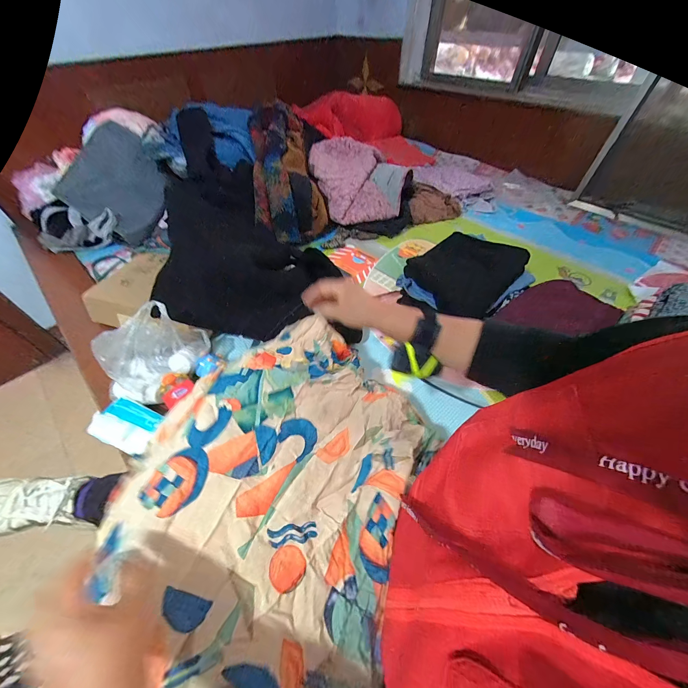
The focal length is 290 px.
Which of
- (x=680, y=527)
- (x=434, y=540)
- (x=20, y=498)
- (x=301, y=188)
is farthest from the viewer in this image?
(x=301, y=188)

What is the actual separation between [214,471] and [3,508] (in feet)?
1.38

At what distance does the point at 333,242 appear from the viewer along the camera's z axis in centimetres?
112.2

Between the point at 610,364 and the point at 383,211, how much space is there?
3.465ft

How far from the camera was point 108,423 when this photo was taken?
596mm

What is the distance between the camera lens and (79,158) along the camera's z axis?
1.18 meters

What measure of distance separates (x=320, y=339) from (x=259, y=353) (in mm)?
133

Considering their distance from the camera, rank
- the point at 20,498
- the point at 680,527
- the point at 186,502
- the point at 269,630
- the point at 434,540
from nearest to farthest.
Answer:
the point at 680,527
the point at 434,540
the point at 269,630
the point at 186,502
the point at 20,498

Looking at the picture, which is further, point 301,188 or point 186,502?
point 301,188

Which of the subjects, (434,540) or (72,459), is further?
(72,459)

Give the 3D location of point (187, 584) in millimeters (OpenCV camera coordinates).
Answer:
(-163, 252, 302)

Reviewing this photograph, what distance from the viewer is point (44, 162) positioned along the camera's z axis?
3.914 ft

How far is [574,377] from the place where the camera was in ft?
0.84

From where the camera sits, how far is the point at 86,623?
0.21m

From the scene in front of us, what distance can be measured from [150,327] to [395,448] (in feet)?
1.90

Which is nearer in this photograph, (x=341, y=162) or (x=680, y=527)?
(x=680, y=527)

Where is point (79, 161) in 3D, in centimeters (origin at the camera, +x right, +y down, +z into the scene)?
(-108.3, -74.7, 118.4)

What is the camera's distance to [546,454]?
0.722ft

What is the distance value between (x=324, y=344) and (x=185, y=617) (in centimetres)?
42.7

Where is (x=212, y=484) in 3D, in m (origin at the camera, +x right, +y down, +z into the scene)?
(-0.159, 0.170, 0.350)

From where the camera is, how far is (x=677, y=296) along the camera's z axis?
1.877 feet

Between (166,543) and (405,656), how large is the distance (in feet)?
0.86

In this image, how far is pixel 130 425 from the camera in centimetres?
59.2
